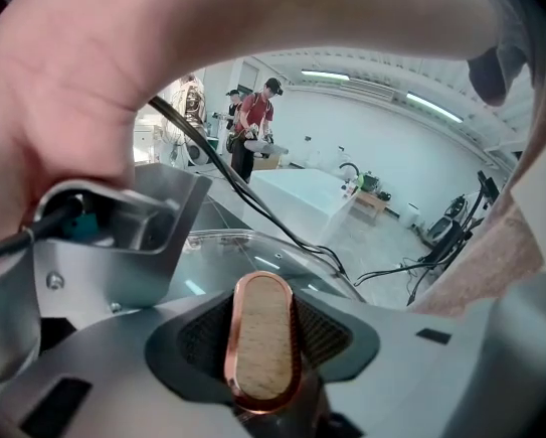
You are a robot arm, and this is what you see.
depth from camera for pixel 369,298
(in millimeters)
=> approximately 1165 mm
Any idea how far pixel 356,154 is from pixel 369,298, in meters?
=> approximately 3.711 m
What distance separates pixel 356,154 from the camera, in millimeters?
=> approximately 3622 mm
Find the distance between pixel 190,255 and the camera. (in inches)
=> approximately 6.5 in
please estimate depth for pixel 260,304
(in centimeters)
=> approximately 8.4 cm
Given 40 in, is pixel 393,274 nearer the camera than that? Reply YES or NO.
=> NO
